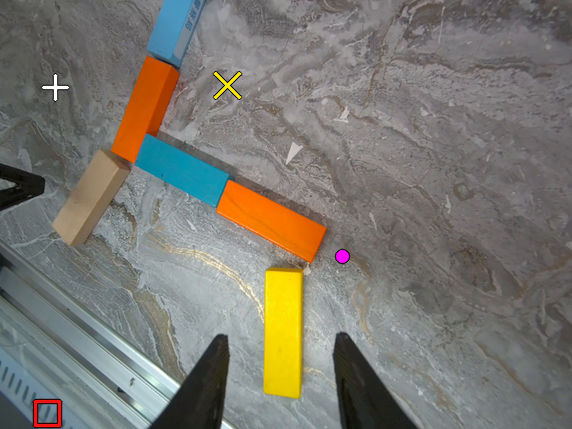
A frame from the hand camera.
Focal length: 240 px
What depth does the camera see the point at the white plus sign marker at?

0.254 m.

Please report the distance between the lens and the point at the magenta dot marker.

0.197 m.

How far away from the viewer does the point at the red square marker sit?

0.248 m.

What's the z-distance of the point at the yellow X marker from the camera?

0.217 m.

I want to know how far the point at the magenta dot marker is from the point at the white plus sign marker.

0.341 m.

